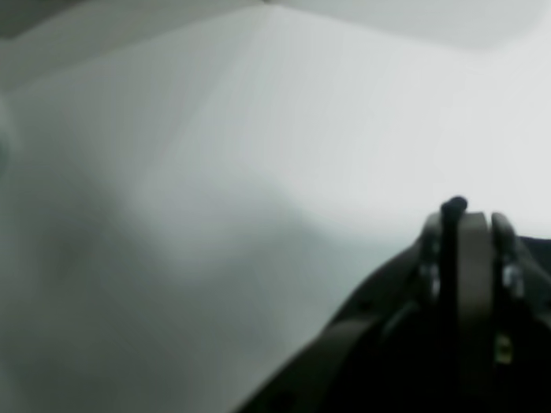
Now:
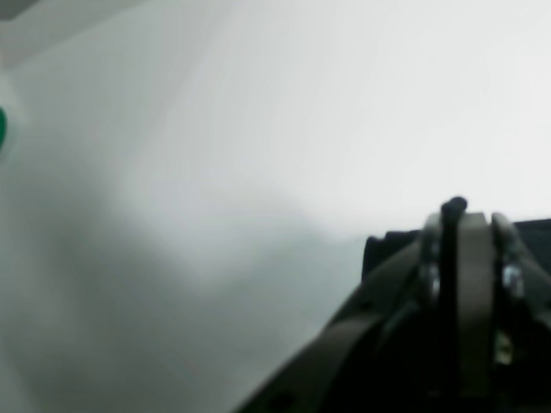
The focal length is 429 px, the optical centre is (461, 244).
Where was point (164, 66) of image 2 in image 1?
[167, 102]
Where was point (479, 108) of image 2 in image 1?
[481, 173]
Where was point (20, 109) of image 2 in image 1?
[14, 131]
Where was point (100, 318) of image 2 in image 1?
[80, 356]
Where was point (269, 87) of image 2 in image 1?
[273, 134]
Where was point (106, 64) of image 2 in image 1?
[108, 94]
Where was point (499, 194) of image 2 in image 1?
hidden
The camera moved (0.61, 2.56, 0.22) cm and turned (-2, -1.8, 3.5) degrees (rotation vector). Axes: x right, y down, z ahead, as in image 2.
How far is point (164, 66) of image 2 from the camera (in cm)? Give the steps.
Match in image 1: (167, 102)
Lens distortion: small
With the camera's turn undone = (167, 102) rotated by (2, 1.8, -3.5) degrees = (175, 106)
Disparity in y = 106 - 66 = 40 px
Pixels from centre = 106 - 244 = -138 px
Depth = (focal length * move down - pixels from centre * move ahead) / disparity = (429 * 2.56 - (-138) * 0.22) / 40 = (1098.24 - (-30.36)) / 40 = 1128.6 / 40 = 28.2 cm
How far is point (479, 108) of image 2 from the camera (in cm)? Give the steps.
Match in image 1: (481, 173)
Lens distortion: small
With the camera's turn undone = (481, 173) rotated by (2, 1.8, -3.5) degrees = (490, 156)
Disparity in y = 156 - 108 = 48 px
Pixels from centre = 156 - 244 = -88 px
Depth = (focal length * move down - pixels from centre * move ahead) / disparity = (429 * 2.56 - (-88) * 0.22) / 48 = (1098.24 - (-19.36)) / 48 = 1117.6 / 48 = 23.3 cm
